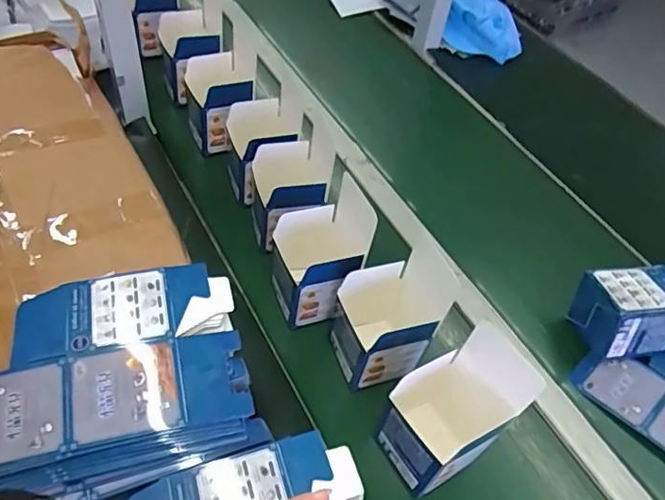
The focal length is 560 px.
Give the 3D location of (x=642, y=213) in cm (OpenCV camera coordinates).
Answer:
(52.7, -6.2, 98.8)

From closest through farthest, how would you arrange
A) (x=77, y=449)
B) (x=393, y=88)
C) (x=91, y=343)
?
1. (x=77, y=449)
2. (x=91, y=343)
3. (x=393, y=88)

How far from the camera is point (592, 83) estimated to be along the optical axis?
103.4 centimetres

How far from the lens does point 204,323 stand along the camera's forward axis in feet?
1.66

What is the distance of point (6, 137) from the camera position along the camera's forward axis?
0.69 metres

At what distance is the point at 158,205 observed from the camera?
655 millimetres

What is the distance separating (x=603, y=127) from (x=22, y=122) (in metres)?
0.93

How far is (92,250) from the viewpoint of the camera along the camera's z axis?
60.5 centimetres

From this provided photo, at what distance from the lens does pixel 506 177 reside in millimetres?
945

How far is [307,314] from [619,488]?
0.38m

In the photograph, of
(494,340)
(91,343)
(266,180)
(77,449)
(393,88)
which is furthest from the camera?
(393,88)

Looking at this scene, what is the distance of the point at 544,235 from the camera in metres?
0.86

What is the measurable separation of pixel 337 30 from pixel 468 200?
46.0 centimetres

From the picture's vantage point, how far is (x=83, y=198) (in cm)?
64.8

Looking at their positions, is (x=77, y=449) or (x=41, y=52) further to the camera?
(x=41, y=52)

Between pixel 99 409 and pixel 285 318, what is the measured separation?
0.29 meters

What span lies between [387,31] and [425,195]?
0.35 meters

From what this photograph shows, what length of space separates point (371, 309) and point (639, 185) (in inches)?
22.97

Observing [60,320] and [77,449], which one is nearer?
[77,449]

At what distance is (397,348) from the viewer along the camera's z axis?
0.61 m

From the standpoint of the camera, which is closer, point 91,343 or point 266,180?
point 91,343

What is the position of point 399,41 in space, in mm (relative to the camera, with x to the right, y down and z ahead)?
(130, -411, 1118)

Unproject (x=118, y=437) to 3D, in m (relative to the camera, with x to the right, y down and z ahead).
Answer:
(-0.171, 0.149, 0.437)
